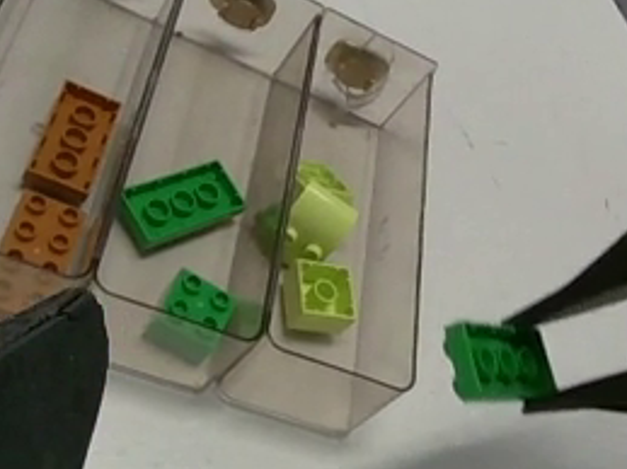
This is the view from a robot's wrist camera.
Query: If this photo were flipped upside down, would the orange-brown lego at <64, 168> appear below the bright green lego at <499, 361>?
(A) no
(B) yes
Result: (B)
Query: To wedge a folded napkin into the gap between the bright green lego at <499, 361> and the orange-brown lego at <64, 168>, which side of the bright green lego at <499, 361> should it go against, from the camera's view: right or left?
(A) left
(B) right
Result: (A)
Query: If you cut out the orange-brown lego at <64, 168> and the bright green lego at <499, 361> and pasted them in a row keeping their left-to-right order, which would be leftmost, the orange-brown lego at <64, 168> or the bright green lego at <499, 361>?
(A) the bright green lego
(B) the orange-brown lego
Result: (B)
